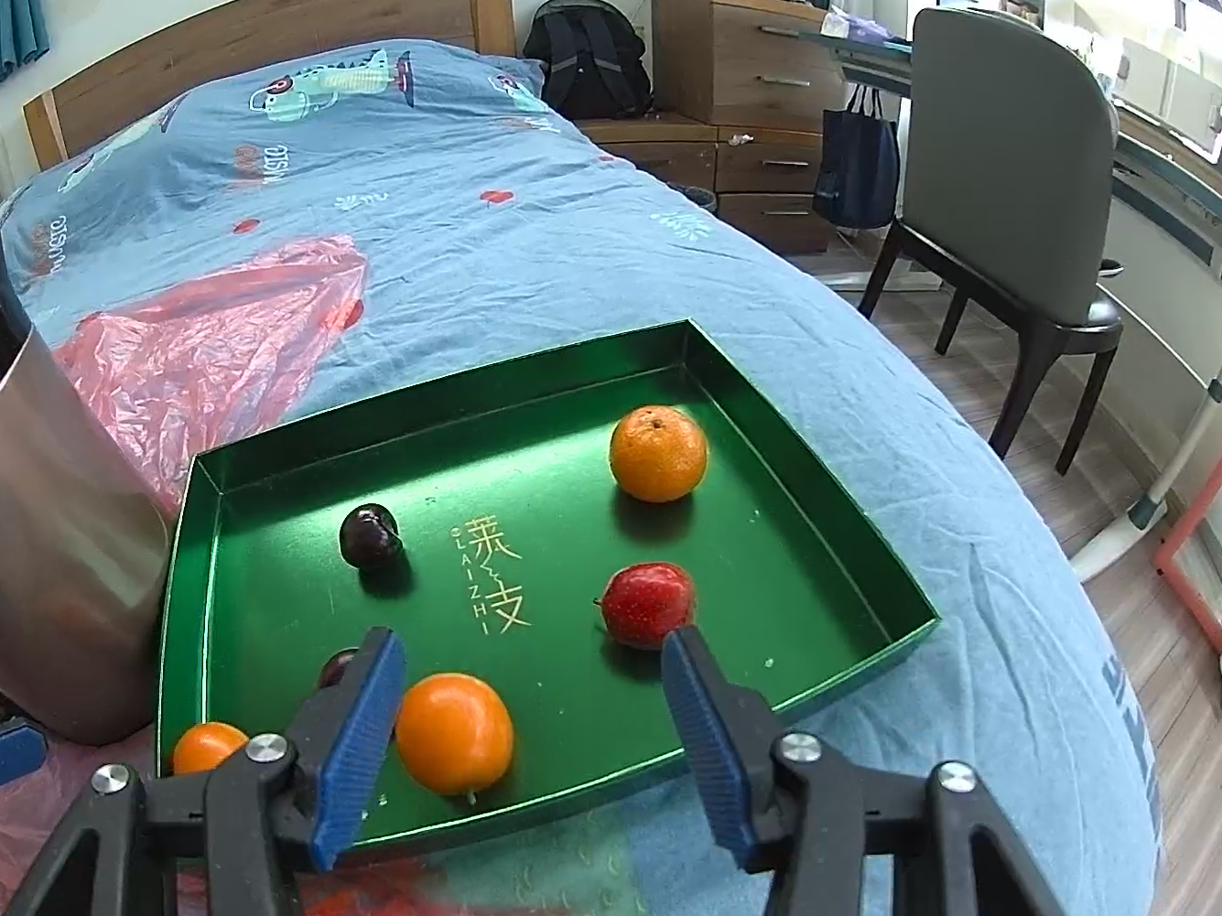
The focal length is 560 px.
In a re-render with exponential distance fog, which would show weaker contrast, the wooden dresser at (744,90) or the small red fruit at (648,602)? the wooden dresser
If a horizontal line sweeps down the photo from its top edge, which would it touch first, the small red fruit at (648,602) or the wooden dresser at (744,90)? the wooden dresser
